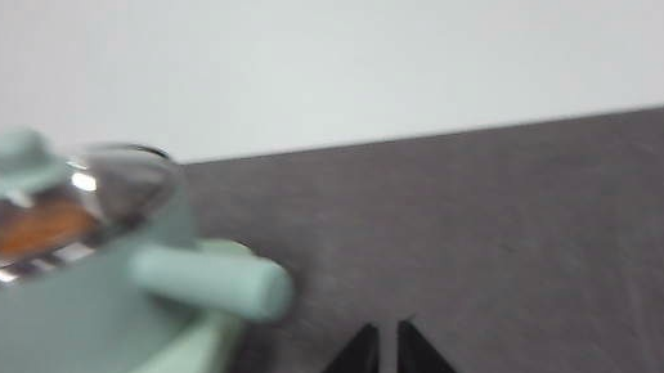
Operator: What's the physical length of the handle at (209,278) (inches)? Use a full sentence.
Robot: The length of the handle at (209,278) is about 3.5 in.
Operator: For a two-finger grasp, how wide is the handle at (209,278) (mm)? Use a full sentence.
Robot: The true width of the handle at (209,278) is 29 mm.
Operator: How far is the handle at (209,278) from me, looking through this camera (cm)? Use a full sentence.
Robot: The handle at (209,278) lies at roughly 29.4 cm from the camera.
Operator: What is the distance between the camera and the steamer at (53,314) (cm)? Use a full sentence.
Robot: The steamer at (53,314) lies at roughly 29.4 cm from the camera.
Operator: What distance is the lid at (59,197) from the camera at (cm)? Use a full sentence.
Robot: The camera is separated from the lid at (59,197) by 33.3 cm.
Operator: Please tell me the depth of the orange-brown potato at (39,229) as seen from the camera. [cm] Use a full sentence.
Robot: The camera is separated from the orange-brown potato at (39,229) by 32.6 cm.
